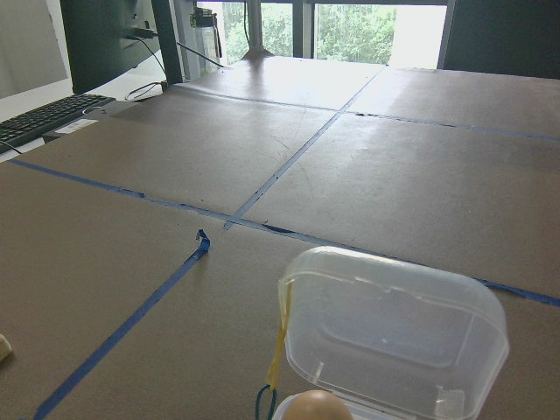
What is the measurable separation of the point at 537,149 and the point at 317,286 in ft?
1.880

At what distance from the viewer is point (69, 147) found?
2.181 ft

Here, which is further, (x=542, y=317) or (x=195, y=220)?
(x=195, y=220)

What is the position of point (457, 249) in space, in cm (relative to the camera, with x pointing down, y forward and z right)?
(3.8, 41.6, 18.1)

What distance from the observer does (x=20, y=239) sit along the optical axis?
0.449 metres

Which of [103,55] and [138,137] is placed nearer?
[138,137]

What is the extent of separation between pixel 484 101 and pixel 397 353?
2.421 feet

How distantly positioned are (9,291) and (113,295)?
0.101 m

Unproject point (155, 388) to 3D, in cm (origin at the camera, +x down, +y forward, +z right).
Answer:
(12.5, 28.9, -8.9)

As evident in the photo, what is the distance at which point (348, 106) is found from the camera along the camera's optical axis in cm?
80.5

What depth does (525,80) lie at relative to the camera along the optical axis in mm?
935

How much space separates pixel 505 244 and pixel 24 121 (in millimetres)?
1065

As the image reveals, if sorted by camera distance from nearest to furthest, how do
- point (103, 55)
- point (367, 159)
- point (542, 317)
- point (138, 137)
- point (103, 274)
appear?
point (542, 317)
point (103, 274)
point (367, 159)
point (138, 137)
point (103, 55)

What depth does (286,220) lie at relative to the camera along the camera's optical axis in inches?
18.38

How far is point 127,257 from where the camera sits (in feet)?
1.363

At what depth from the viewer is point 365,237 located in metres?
0.436

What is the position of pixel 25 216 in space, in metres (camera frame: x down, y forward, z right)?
(0.005, 0.488, -0.306)

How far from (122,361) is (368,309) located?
0.200 m

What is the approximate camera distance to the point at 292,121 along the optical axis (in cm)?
73.8

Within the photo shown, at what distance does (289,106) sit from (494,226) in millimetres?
480

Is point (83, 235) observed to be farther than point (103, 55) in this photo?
No

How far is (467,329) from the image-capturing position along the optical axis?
0.667ft

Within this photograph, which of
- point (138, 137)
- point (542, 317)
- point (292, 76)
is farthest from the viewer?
point (292, 76)
